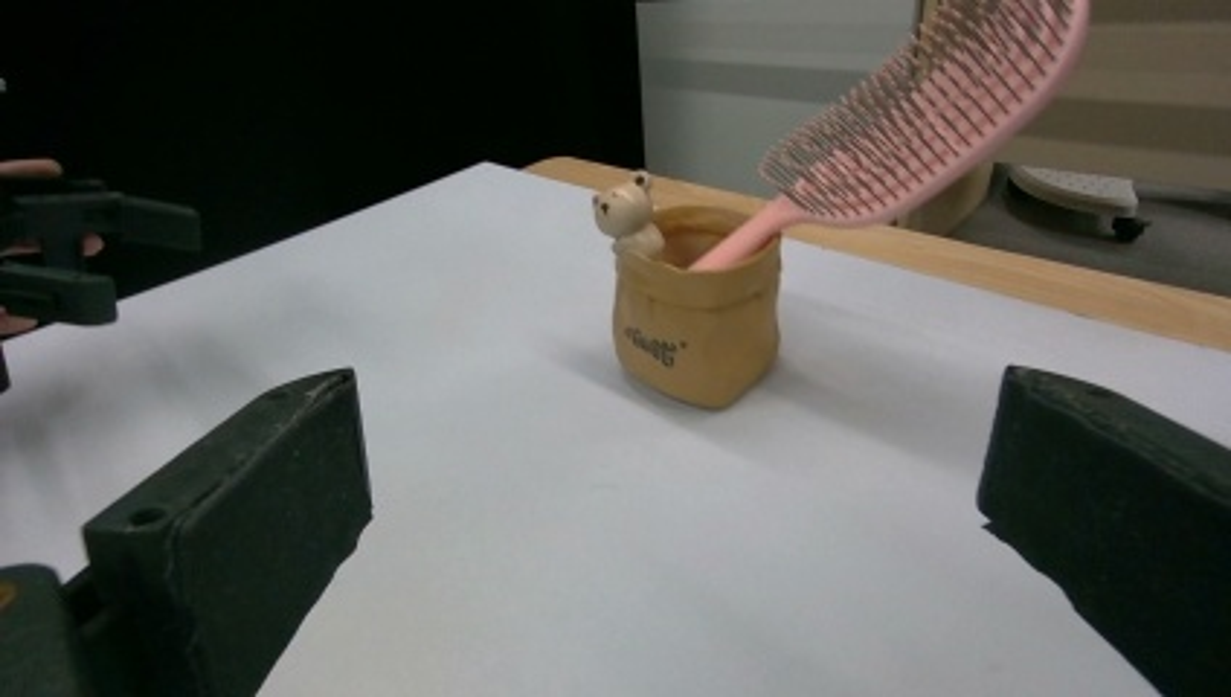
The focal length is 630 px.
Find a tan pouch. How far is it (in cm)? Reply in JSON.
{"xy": [695, 318], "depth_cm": 27.7}
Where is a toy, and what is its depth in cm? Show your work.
Location: (622, 204)
Edges: (599, 223), (650, 213)
Span in the image = √((650 − 599)² + (223 − 213)²) = 52 px
Actual span ≈ 2.3 cm
Distance = focal length × actual span ÷ span in the image = 630 × 2.3 ÷ 52 = 27.9 cm
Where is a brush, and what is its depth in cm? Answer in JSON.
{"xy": [947, 126], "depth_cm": 24.0}
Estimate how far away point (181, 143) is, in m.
1.092
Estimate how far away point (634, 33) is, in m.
1.488
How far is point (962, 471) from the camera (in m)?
0.256
